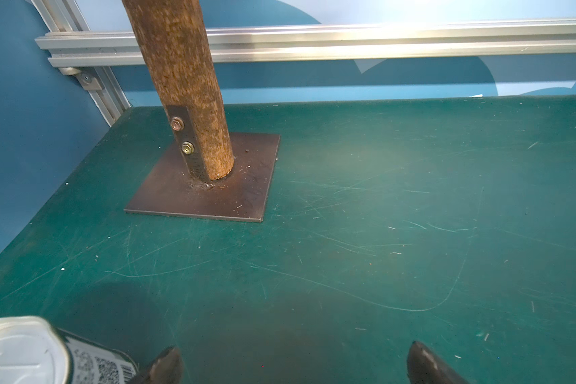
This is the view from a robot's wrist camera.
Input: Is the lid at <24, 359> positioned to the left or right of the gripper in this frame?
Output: left
